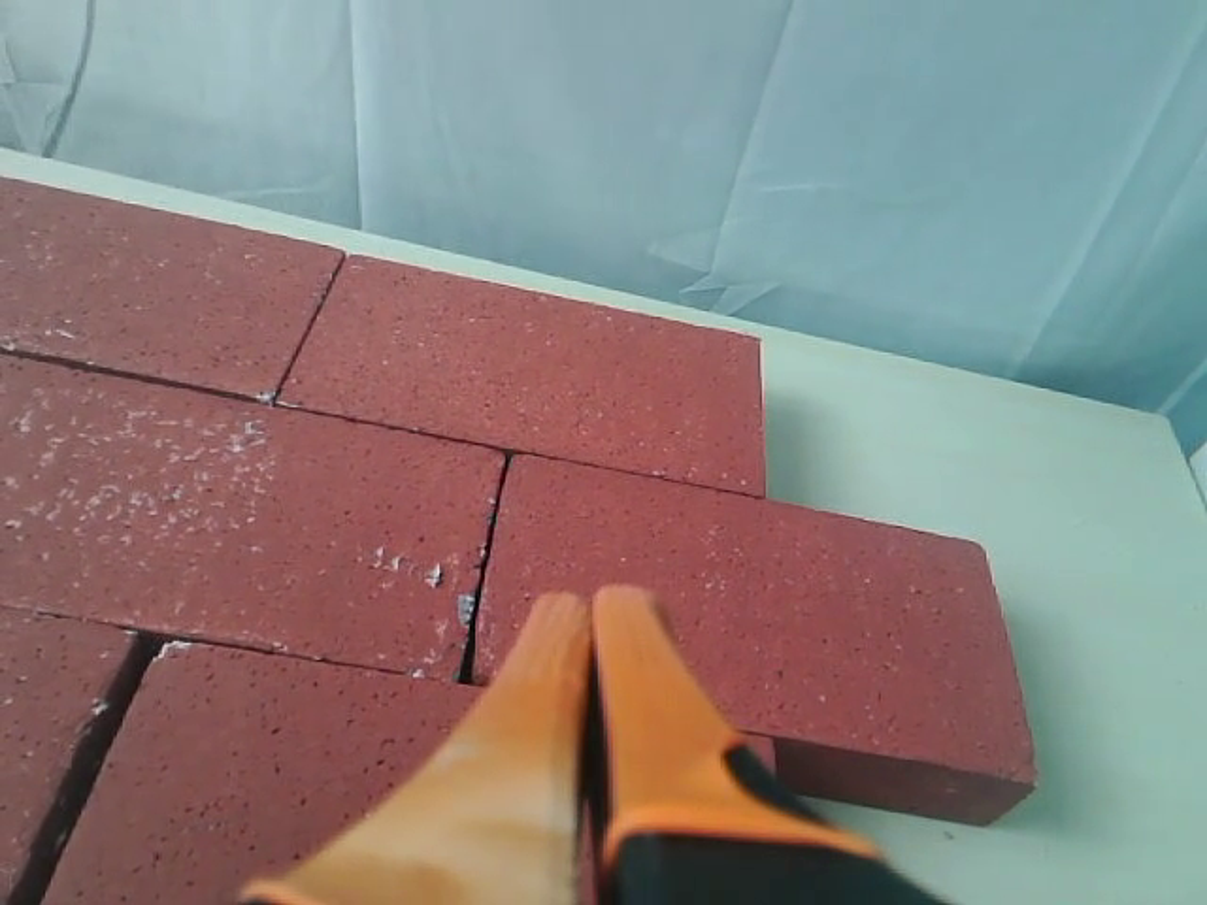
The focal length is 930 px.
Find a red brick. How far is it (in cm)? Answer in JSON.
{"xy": [421, 349], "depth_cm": 47.7}
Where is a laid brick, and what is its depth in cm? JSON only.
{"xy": [246, 755], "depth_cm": 32.9}
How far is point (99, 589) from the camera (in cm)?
36.1
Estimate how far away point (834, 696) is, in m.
0.39
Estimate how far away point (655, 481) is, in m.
0.45
